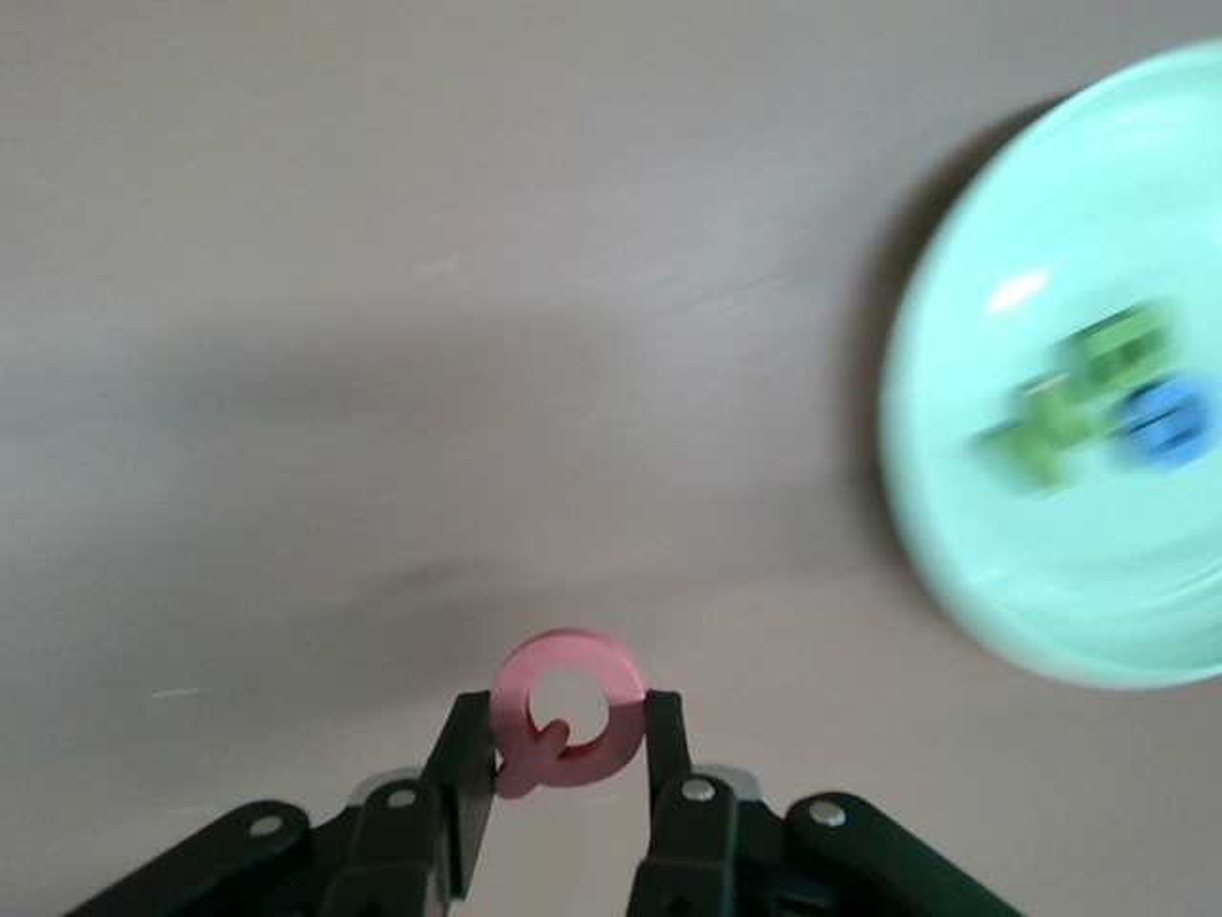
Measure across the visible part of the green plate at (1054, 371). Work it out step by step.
Actual size ≈ 18.0 cm
Edge pixels: (1051, 111), (1051, 675)
Size in the image = 675 − 111 = 564 px
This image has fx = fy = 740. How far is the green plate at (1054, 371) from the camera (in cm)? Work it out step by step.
Depth = focal length × actual size ÷ size in the image = 740 × 18.0 ÷ 564 = 23.6 cm
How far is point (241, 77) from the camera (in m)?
0.212
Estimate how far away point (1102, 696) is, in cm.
27.3
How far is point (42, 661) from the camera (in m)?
0.236
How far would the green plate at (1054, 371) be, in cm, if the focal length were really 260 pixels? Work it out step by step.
Depth = focal length × actual size ÷ size in the image = 260 × 18.0 ÷ 564 = 8.3 cm
